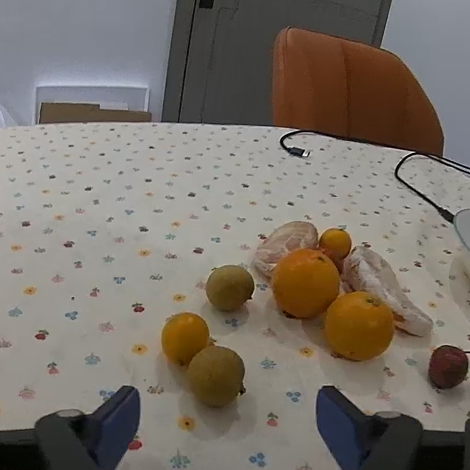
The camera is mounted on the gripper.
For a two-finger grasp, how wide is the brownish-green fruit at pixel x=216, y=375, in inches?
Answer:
1.0 in
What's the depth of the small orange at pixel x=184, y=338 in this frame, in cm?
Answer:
19.8 cm
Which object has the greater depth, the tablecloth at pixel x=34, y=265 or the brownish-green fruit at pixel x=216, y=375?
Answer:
the tablecloth
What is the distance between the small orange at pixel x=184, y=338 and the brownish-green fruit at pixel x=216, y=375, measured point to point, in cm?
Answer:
2.6 cm
